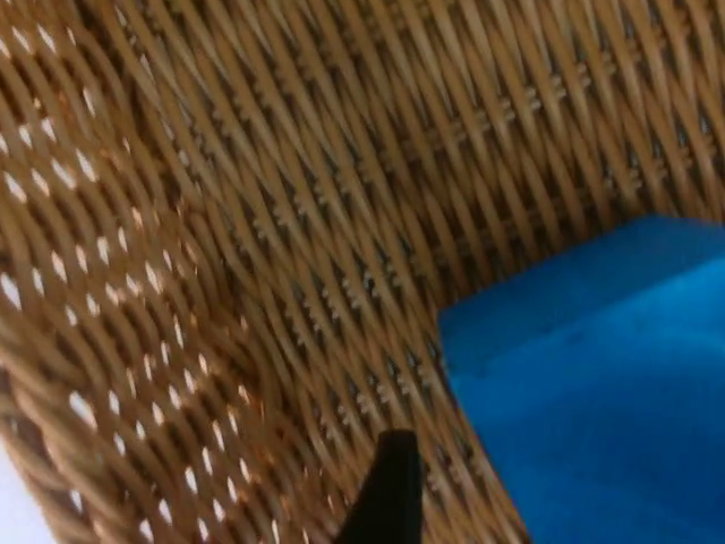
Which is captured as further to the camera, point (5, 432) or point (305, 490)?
point (305, 490)

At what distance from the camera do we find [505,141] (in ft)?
0.485

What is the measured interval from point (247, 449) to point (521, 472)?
0.071 meters

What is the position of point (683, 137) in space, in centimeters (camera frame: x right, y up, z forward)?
(6.6, 3.0, 14.6)

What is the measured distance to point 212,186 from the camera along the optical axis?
154 mm

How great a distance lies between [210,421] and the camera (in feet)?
0.486

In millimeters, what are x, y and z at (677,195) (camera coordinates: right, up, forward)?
(65, 19, 147)

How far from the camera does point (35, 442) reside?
11.7 centimetres

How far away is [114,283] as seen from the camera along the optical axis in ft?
0.448

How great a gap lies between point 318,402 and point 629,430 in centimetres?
7.8

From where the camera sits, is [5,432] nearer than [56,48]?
Yes

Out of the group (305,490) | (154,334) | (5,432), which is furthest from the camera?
(305,490)

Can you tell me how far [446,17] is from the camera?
14.4cm

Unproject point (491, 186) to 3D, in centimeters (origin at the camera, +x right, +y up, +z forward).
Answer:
(2.7, 2.1, 15.1)

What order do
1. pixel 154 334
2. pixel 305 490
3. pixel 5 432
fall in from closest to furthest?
pixel 5 432 → pixel 154 334 → pixel 305 490

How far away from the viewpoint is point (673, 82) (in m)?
0.143

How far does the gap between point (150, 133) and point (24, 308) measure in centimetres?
5.2

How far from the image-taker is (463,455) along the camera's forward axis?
0.104 meters

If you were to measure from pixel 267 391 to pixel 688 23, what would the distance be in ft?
0.389

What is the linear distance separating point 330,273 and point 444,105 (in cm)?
4.4

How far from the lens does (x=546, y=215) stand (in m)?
0.150

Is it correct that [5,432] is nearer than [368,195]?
Yes

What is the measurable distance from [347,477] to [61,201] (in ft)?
0.288
